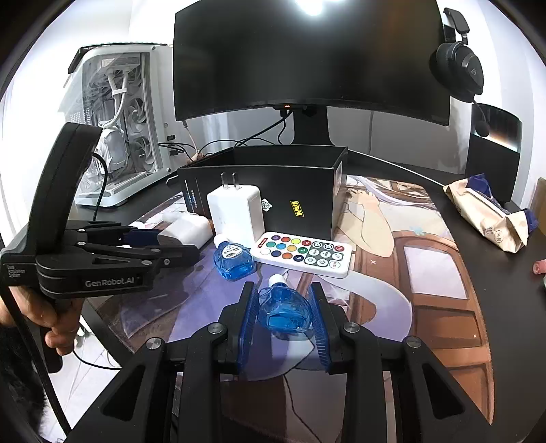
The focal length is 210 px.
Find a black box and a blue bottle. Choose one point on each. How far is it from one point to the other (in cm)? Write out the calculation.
Black box: pixel (300, 182), depth ≈ 16.7 cm
Blue bottle: pixel (234, 262), depth ≈ 15.7 cm
Difference across the image ≈ 8.2 cm
Depth difference = 16.7 − 15.7 = 1.0 cm
Total distance = √(difference across the image² + depth difference²) = √(8.2² + 1.0²) = 8.3 cm
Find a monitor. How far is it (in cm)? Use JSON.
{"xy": [313, 63], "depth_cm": 27.5}
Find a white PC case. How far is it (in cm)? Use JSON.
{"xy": [145, 123], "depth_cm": 40.2}
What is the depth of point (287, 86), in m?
0.315
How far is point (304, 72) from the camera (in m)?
0.289
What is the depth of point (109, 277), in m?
0.089
